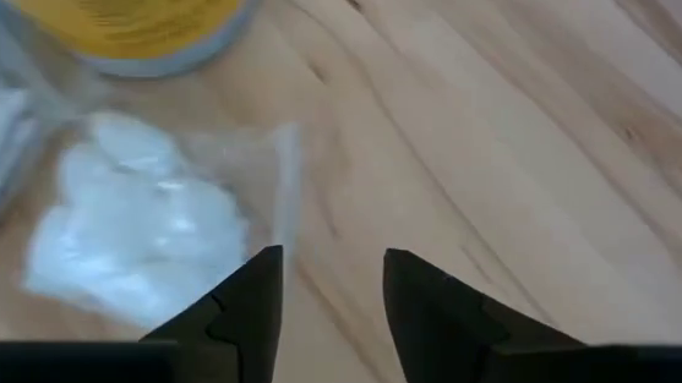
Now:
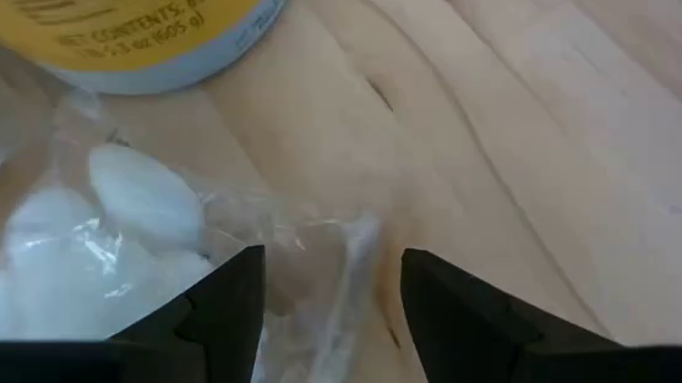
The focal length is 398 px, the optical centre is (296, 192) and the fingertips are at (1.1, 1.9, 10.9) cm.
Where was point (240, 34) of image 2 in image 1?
[224, 33]
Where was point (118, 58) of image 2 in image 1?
[143, 49]
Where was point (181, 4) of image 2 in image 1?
[190, 14]
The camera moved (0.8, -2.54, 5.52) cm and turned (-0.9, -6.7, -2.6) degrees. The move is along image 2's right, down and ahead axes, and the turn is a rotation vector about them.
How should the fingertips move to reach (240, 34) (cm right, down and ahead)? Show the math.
In image 1: (224, 33)
Lens distortion: small
Corrected for the turn = (224, 33) rotated by (0.9, 6.7, 2.6) degrees = (278, 26)
Parallax in x = 278 − 240 = 38 px
Pixels from centre = 278 − 296 = -18 px
Depth = (focal length × move right − pixels from centre × move ahead) / parallax = (398 × 0.8 − (-18) × 5.52) / 38 = (318.4 − (-99.36)) / 38 = 417.76 / 38 = 11.0 cm
Right of the camera = (x − centre x) × depth / focal length = (240 − 296) × 11.0 / 398 = -1.5 cm
Down from the camera = (y − centre y) × depth / focal length = (34 − 192) × 11.0 / 398 = -4.4 cm
Offset = (right, down, depth) − fingertips = (-1.5, -4.4, 11.0) − (1.1, 1.9, 10.9) = (-2.6, -6.3, 0.1) cm
If I closed now, would that point be between the fingertips? no
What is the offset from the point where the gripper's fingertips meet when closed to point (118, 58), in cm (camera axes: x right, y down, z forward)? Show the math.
In image 1: (143, 49)
Lens distortion: small
Corrected for the turn = (143, 49) rotated by (0.9, 6.7, 2.6) degrees = (200, 42)
Parallax in x = 200 − 118 = 82 px
Pixels from centre = 200 − 296 = -96 px
Depth = (focal length × move right − pixels from centre × move ahead) / parallax = (398 × 0.8 − (-96) × 5.52) / 82 = (318.4 − (-529.92)) / 82 = 848.32 / 82 = 10.3 cm
Right of the camera = (x − centre x) × depth / focal length = (118 − 296) × 10.3 / 398 = -4.6 cm
Down from the camera = (y − centre y) × depth / focal length = (58 − 192) × 10.3 / 398 = -3.5 cm
Offset = (right, down, depth) − fingertips = (-4.6, -3.5, 10.3) − (1.1, 1.9, 10.9) = (-5.7, -5.4, -0.6) cm
If I closed now, would that point be between the fingertips? no
